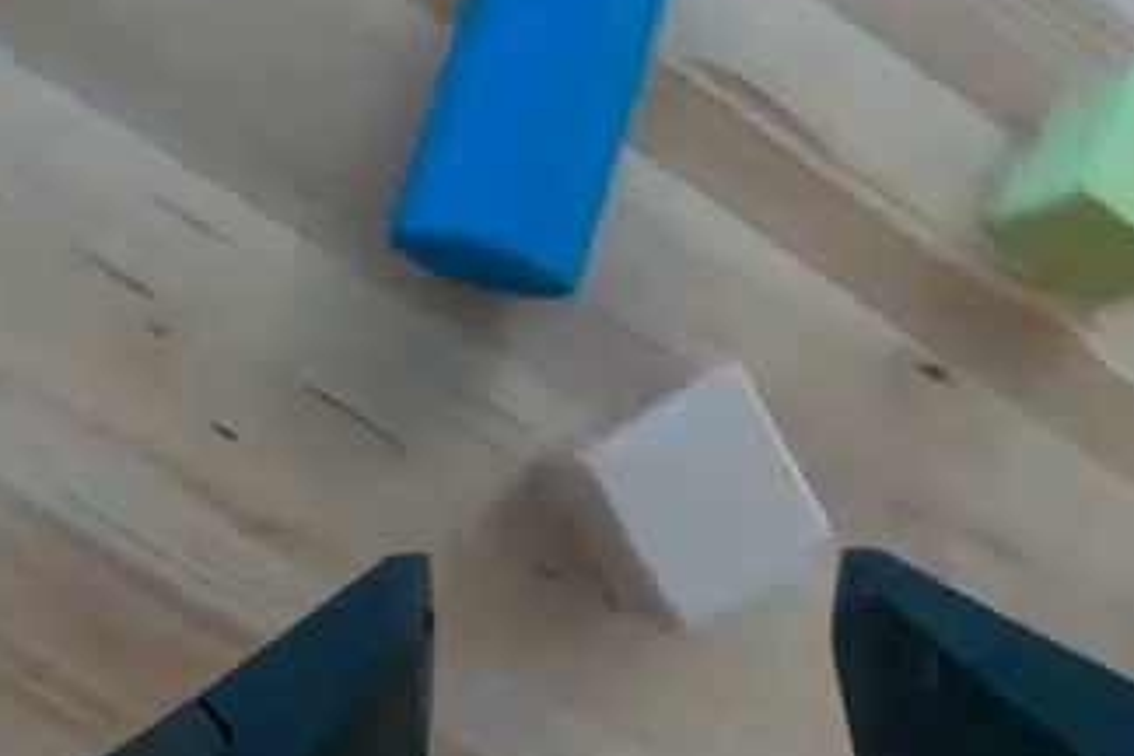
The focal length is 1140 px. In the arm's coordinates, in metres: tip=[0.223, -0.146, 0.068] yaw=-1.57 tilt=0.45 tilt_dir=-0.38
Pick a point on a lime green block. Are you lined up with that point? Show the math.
Lime green block: pixel (1121, 215)
Where the gripper would land: (519, 542)
Gap right in the picture ~ 0.096 m
Gap up in the picture ~ 0.054 m
Picture right, in the arm's axes = (cos(yaw), sin(yaw)) = (cos(-1.57), sin(-1.57)) = (0.001, -1.000)
Picture up, in the arm's axes = (-sin(yaw), cos(yaw)) = (1.000, 0.001)
Move = gap right * picture right + gap up * picture up = 0.096 * (0.001, -1.000) + 0.054 * (1.000, 0.001) = (0.054, -0.096) m
Goal = tip + move = (0.223, -0.146) + (0.054, -0.096) = (0.277, -0.242) m
Length of the move = sqrt(0.054**2 + (-0.096)**2) = 0.110 m
Lined up (within 0.02 m)? 0.110 >= 0.02, so no
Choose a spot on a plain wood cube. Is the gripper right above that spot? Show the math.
Plain wood cube: pixel (701, 519)
Where the gripper would land: (519, 542)
Gap right in the picture ~ 0.023 m
Gap up in the picture ~ 0.005 m
Picture right, in the arm's axes = (cos(yaw), sin(yaw)) = (cos(-1.57), sin(-1.57)) = (0.001, -1.000)
Picture up, in the arm's axes = (-sin(yaw), cos(yaw)) = (1.000, 0.001)
Move = gap right * picture right + gap up * picture up = 0.023 * (0.001, -1.000) + 0.005 * (1.000, 0.001) = (0.005, -0.023) m
Goal = tip + move = (0.223, -0.146) + (0.005, -0.023) = (0.228, -0.169) m
Length of the move = sqrt(0.005**2 + (-0.023)**2) = 0.024 m
Lined up (within 0.02 m)? 0.024 >= 0.02, so no
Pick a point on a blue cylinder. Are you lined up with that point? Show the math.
Blue cylinder: pixel (505, 190)
Where the gripper would land: (519, 542)
Gap right in the picture ~ -0.006 m
Gap up in the picture ~ 0.052 m
Picture right, in the arm's axes = (cos(yaw), sin(yaw)) = (cos(-1.57), sin(-1.57)) = (0.001, -1.000)
Picture up, in the arm's axes = (-sin(yaw), cos(yaw)) = (1.000, 0.001)
Move = gap right * picture right + gap up * picture up = -0.006 * (0.001, -1.000) + 0.052 * (1.000, 0.001) = (0.052, 0.006) m
Goal = tip + move = (0.223, -0.146) + (0.052, 0.006) = (0.275, -0.140) m
Length of the move = sqrt(0.052**2 + 0.006**2) = 0.052 m
Lined up (within 0.02 m)? 0.052 >= 0.02, so no
